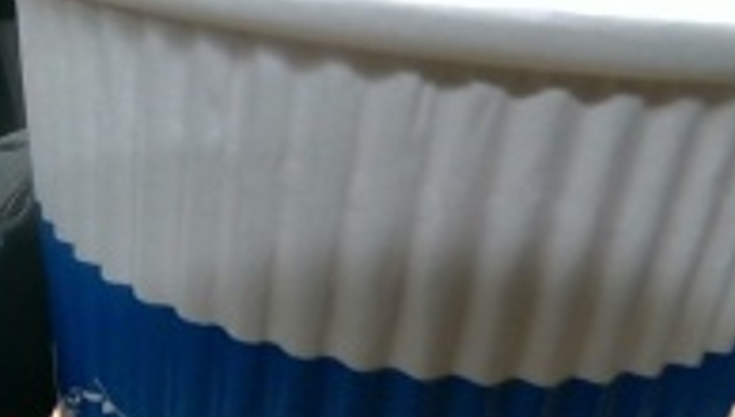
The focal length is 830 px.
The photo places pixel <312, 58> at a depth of 1.9 inches.
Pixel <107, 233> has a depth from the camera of 2.4 inches.
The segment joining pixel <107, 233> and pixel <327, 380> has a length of 0.8 inches.
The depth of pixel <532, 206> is 2.1 inches.
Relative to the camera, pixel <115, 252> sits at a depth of 2.4 inches.
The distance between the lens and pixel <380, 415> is 2.3 inches.
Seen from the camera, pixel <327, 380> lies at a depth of 2.3 inches.
